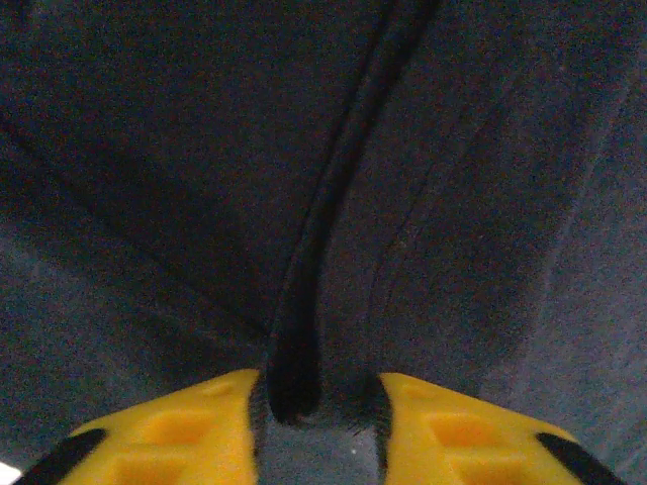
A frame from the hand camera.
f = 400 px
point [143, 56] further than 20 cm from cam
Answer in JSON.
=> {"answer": false}
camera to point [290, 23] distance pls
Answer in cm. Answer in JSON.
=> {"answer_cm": 7.2}
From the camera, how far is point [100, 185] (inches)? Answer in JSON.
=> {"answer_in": 3.0}
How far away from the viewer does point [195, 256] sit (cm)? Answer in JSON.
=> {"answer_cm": 8.7}
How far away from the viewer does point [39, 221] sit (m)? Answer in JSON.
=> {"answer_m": 0.077}
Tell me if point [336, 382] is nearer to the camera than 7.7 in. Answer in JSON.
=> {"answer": true}
